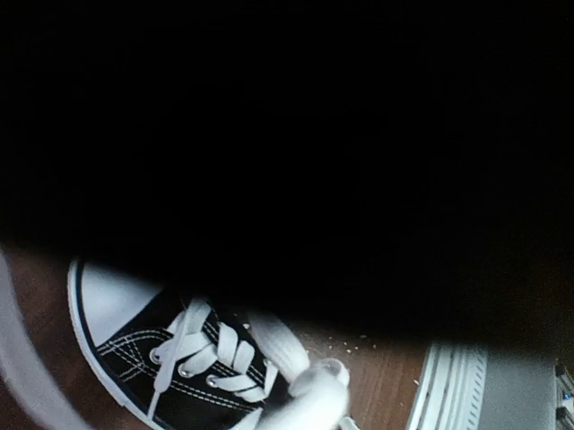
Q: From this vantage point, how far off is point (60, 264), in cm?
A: about 15.8 centimetres
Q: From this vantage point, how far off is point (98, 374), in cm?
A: about 12.7 centimetres
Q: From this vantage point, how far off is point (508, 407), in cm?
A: about 31.7 centimetres
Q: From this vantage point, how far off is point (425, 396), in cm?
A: about 26.0 centimetres
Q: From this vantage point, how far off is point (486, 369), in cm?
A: about 32.9 centimetres
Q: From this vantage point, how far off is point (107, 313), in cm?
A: about 13.3 centimetres
